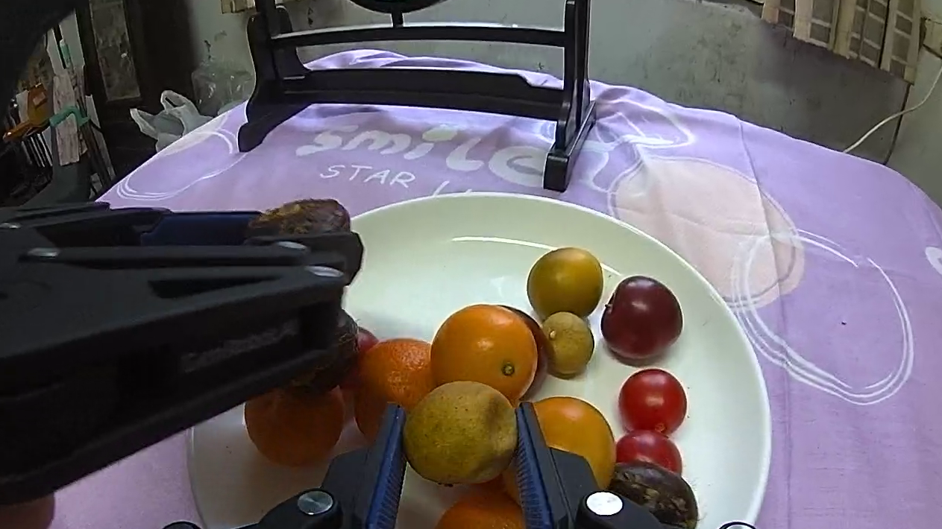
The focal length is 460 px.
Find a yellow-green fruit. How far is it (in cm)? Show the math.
Location: (462, 431)
Edge pixels: (457, 381), (463, 485)
Size in the image = √((463 − 457)² + (485 − 381)²) = 104 px
True size ≈ 2.6 cm
Depth = focal length × true size / size in the image = 460 × 2.6 / 104 = 11.5 cm
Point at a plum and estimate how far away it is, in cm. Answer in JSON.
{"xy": [643, 317], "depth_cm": 19.6}
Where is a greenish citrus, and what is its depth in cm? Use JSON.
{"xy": [564, 282], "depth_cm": 21.6}
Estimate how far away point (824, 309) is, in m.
0.224
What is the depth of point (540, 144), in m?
0.394
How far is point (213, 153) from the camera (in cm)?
44.1
